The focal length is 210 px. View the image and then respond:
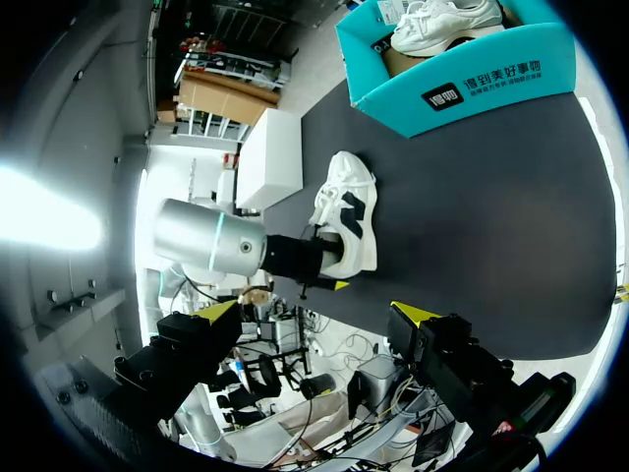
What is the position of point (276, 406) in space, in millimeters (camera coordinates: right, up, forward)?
(-766, -3396, 2935)

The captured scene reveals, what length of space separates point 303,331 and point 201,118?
15.800 ft

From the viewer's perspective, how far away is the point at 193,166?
372.1cm

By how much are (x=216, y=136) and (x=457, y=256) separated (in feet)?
18.07

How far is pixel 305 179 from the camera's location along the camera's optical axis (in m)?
0.69

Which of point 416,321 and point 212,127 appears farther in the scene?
point 212,127

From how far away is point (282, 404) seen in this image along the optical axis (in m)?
2.68

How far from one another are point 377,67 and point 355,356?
1.81 metres

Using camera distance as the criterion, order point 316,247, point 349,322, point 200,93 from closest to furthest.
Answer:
point 316,247 → point 349,322 → point 200,93

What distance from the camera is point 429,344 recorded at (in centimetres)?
6.5

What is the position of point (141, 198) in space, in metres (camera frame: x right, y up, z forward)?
(-3.897, 0.754, 3.375)

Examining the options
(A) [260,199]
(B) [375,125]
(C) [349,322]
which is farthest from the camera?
(A) [260,199]

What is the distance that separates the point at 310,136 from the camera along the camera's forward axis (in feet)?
2.19

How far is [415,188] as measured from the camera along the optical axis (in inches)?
13.99

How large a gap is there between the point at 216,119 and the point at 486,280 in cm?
532.8

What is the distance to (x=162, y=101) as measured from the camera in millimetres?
2978

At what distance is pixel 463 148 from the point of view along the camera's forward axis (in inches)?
10.50

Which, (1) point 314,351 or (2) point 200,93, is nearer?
(1) point 314,351

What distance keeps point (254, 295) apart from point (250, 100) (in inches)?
121.97

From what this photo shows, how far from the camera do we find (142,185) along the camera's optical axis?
3.39 meters

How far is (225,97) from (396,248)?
3578 millimetres

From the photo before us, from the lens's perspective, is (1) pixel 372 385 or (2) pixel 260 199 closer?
(2) pixel 260 199

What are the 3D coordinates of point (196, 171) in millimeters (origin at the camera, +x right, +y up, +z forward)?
(-2774, 1397, 4104)
